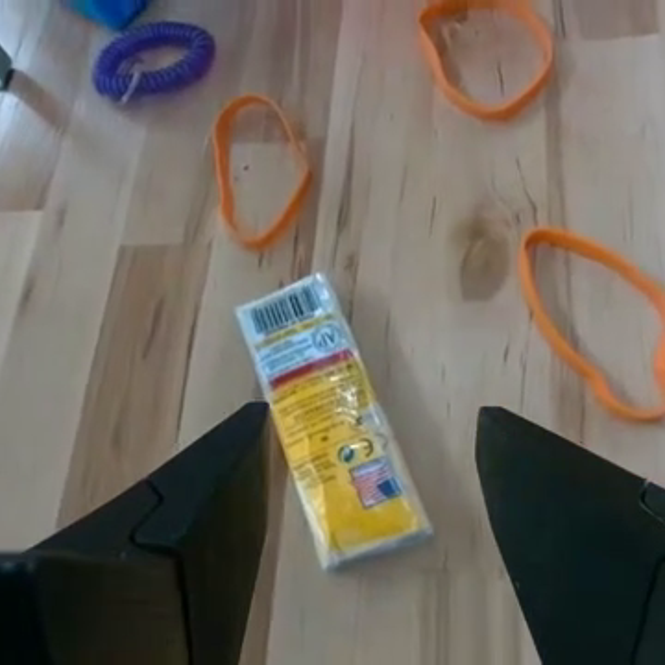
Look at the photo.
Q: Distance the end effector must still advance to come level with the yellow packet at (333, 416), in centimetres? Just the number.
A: 8.2
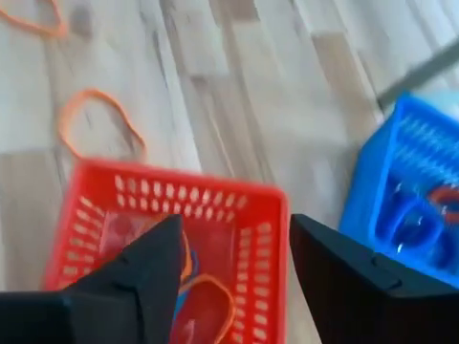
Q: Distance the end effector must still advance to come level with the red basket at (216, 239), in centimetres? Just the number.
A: 8.3
